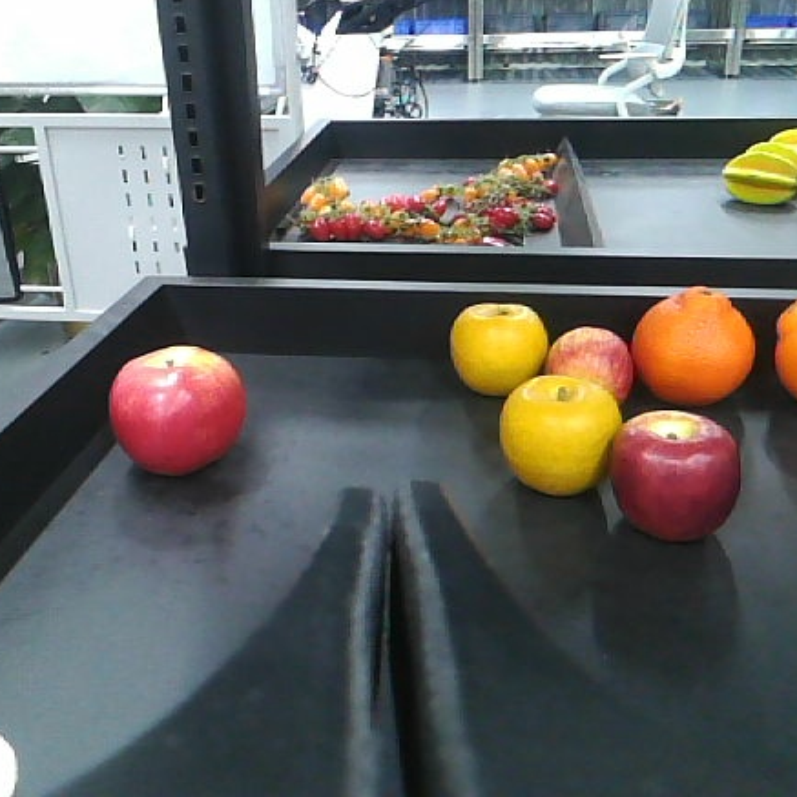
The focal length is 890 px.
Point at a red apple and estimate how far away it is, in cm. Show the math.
Pixel: (177, 396)
Endpoints: (110, 410), (245, 410)
Apparent size = 245 - 110 = 135 px
Actual size ≈ 9.4 cm
Depth = focal length × actual size / apparent size = 890 × 9.4 / 135 = 62.0 cm
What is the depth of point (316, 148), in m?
1.470
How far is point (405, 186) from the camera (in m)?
1.417
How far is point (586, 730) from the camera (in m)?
0.065
